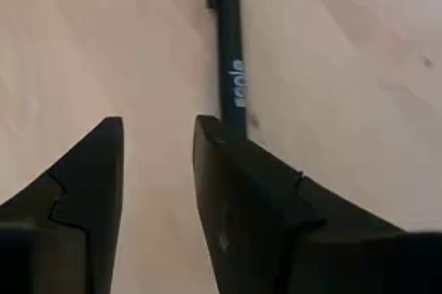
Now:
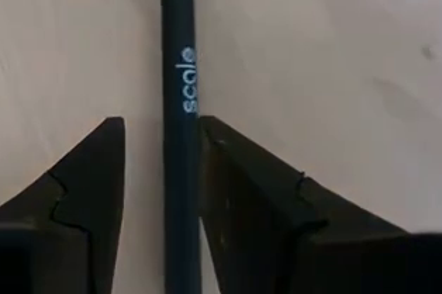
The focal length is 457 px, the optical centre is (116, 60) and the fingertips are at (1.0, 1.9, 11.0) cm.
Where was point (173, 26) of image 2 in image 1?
[225, 42]
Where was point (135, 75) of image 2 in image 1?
[199, 84]
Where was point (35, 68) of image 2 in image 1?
[123, 80]
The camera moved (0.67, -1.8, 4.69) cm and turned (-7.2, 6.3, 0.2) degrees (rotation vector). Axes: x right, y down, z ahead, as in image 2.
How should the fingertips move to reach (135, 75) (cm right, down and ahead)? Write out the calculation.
Match in image 1: (199, 84)
Lens distortion: small
Without the rotation = (199, 84) rotated by (7.2, -6.3, -0.2) degrees = (148, 26)
Parallax in y = 26 - 75 = -49 px
Pixels from centre = 26 - 60 = -34 px
Depth = (focal length * move down - pixels from centre * move ahead) / parallax = (457 * (-1.8) - (-34) * 4.69) / (-49) = (-822.6 - (-159.46)) / (-49) = -663.14 / (-49) = 13.5 cm
Right of the camera = (x - centre x) * depth / focal length = (135 - 116) * 13.5 / 457 = 0.6 cm
Down from the camera = (y - centre y) * depth / focal length = (75 - 60) * 13.5 / 457 = 0.4 cm
Offset = (right, down, depth) - fingertips = (0.6, 0.4, 13.5) - (1.0, 1.9, 11.0) = (-0.4, -1.5, 2.5) cm
Between the fingers? no
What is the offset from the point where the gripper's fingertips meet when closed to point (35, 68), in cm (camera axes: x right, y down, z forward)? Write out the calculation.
Match in image 1: (123, 80)
Lens distortion: small
Without the rotation = (123, 80) rotated by (7.2, -6.3, -0.2) degrees = (72, 22)
Parallax in y = 22 - 68 = -46 px
Pixels from centre = 22 - 60 = -38 px
Depth = (focal length * move down - pixels from centre * move ahead) / parallax = (457 * (-1.8) - (-38) * 4.69) / (-46) = (-822.6 - (-178.22)) / (-46) = -644.38 / (-46) = 14.0 cm
Right of the camera = (x - centre x) * depth / focal length = (35 - 116) * 14.0 / 457 = -2.5 cm
Down from the camera = (y - centre y) * depth / focal length = (68 - 60) * 14.0 / 457 = 0.2 cm
Offset = (right, down, depth) - fingertips = (-2.5, 0.2, 14.0) - (1.0, 1.9, 11.0) = (-3.5, -1.7, 3.0) cm
Between the fingers? no
